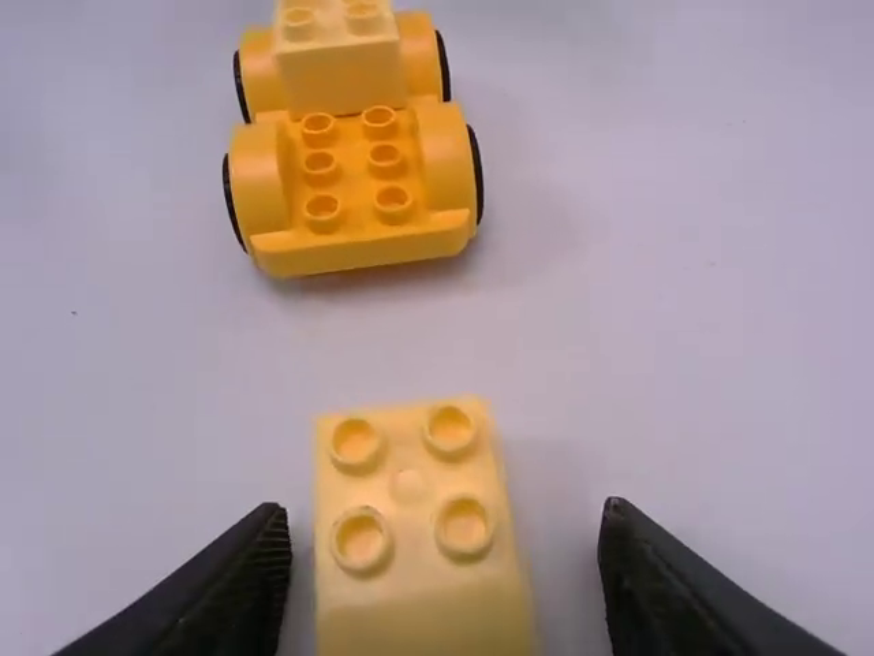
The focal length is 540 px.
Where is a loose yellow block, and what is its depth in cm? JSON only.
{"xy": [410, 545], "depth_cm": 8.2}
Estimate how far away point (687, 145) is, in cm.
17.1
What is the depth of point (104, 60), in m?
0.204
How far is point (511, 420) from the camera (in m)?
0.117
